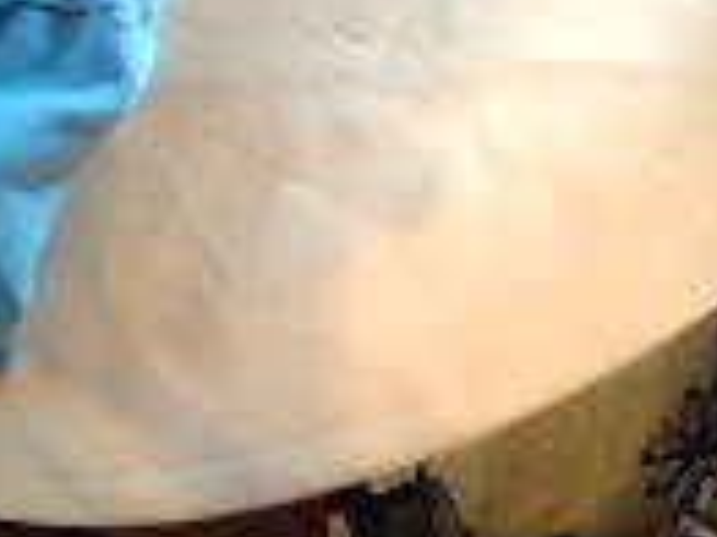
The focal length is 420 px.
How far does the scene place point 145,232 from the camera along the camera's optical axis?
11.2 centimetres

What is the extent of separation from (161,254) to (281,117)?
0.05m

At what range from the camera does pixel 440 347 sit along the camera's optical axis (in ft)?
0.48

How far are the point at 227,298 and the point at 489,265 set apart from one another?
0.272ft

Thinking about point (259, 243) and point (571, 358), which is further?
point (571, 358)

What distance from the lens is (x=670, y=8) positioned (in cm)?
12.8

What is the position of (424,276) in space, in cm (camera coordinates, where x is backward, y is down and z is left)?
(-13.6, 0.3, -2.0)

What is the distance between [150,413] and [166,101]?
0.09 metres

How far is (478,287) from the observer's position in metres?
0.14

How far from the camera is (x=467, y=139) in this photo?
0.409 ft

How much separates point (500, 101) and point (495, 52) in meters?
0.02

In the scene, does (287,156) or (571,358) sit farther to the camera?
(571,358)

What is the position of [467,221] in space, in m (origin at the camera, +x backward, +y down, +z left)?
(-0.134, -0.014, -0.035)

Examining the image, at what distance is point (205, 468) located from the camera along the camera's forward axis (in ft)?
0.46

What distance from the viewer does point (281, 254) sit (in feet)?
0.40

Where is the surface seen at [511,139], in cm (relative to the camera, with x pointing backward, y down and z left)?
(-12.9, -4.1, -5.0)

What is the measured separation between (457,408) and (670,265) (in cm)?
12.2

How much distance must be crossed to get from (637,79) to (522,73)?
2.41 inches

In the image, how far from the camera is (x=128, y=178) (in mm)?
107

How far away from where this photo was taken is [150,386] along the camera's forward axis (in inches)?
4.96
